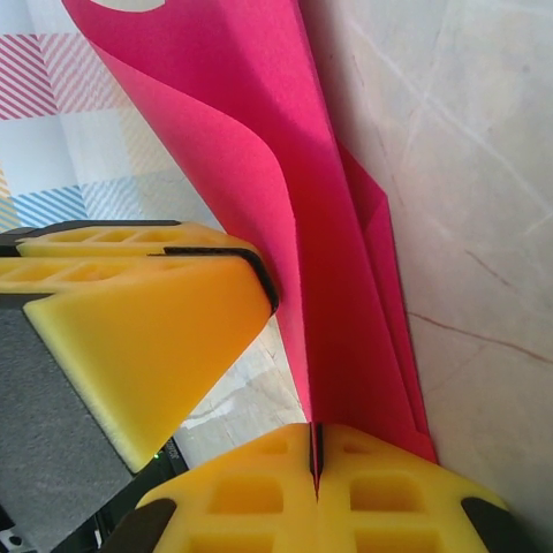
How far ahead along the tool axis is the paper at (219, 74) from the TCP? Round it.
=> Roughly 2cm.
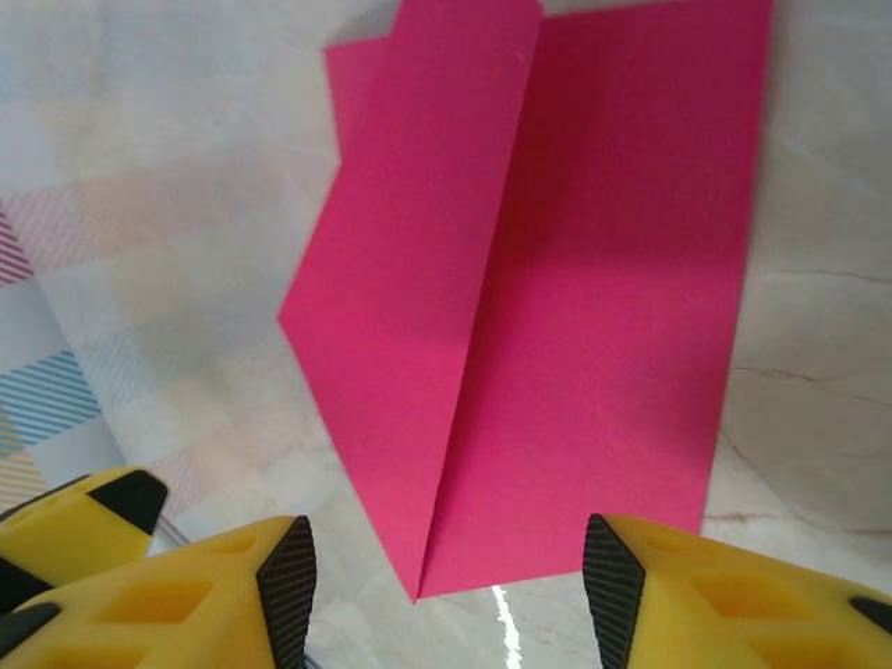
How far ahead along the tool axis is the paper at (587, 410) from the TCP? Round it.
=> Roughly 3cm.
